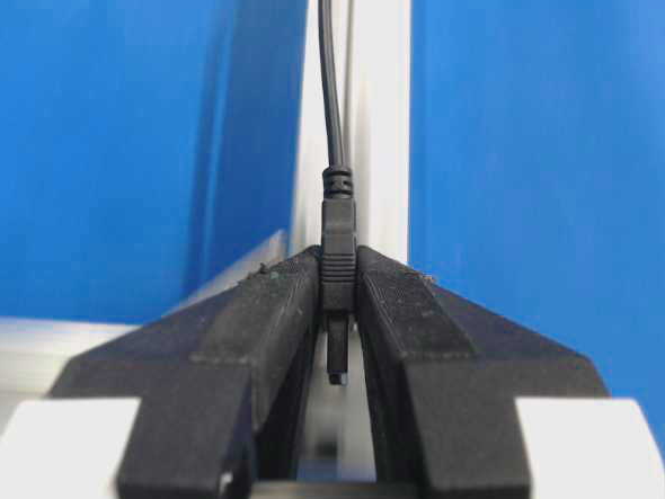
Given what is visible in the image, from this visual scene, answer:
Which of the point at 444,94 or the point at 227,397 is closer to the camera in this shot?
the point at 227,397

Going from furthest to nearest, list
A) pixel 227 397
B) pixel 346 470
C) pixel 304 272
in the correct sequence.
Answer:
pixel 346 470, pixel 304 272, pixel 227 397

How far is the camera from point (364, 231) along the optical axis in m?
0.183

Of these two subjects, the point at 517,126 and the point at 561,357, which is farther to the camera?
the point at 517,126

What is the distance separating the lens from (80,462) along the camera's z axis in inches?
2.42

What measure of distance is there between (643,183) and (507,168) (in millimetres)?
44

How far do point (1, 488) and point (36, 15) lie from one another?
19.8 cm

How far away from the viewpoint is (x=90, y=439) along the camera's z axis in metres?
0.063

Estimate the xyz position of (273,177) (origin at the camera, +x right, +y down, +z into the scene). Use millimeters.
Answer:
(-17, -21, 210)

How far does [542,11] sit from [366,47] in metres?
0.081

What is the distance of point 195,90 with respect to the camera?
21.8cm

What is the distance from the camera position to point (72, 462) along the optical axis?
0.202 feet

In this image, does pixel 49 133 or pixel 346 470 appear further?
pixel 49 133

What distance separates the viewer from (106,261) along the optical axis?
0.195m

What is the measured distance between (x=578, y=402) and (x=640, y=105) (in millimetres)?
197

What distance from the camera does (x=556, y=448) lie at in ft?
0.206

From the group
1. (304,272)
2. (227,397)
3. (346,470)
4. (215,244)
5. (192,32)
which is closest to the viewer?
(227,397)

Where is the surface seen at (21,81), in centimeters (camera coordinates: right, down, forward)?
(-9.3, -5.0, 21.3)

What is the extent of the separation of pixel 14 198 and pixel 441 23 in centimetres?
14.6

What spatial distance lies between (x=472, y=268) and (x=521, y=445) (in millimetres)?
147

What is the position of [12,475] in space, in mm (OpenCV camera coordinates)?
(-27, 19, 61)

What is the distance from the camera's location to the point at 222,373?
7.1 cm

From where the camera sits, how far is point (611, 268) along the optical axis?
0.698ft
